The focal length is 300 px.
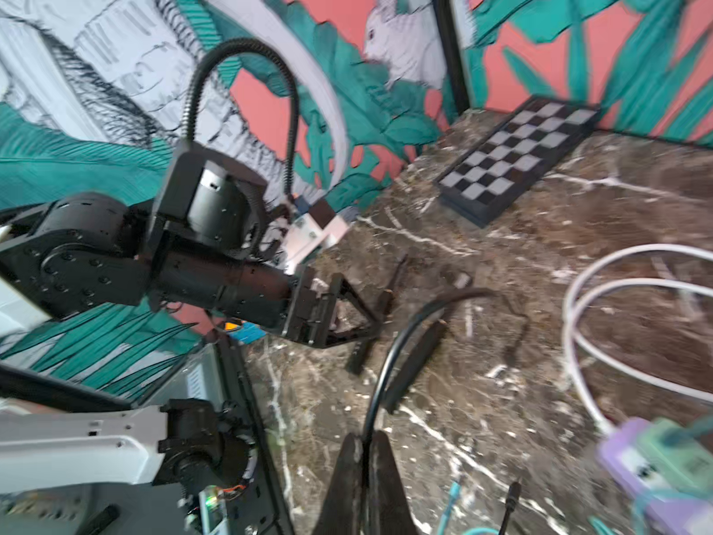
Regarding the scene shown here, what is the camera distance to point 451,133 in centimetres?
67.6

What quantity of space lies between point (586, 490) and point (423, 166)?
55.8cm

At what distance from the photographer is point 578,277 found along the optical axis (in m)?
0.38

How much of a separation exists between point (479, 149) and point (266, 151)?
39.2 centimetres

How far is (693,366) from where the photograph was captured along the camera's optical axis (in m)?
0.28

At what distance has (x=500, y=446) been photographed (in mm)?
319

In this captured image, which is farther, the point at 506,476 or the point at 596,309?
the point at 596,309

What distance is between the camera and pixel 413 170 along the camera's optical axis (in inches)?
26.12

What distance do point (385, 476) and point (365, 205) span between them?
0.69m

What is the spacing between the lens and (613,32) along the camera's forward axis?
422mm

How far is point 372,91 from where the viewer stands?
0.62 metres

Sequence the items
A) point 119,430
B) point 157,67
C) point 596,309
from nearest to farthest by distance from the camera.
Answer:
point 119,430 → point 596,309 → point 157,67

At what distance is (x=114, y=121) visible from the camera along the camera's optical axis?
17.65 inches

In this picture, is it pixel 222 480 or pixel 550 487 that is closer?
pixel 550 487

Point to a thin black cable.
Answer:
(442, 299)

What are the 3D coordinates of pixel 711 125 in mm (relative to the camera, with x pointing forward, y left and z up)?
(400, -478, 179)

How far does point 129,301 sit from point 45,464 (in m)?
0.20

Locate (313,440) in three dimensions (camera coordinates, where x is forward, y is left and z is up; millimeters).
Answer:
(423, 62, -231)
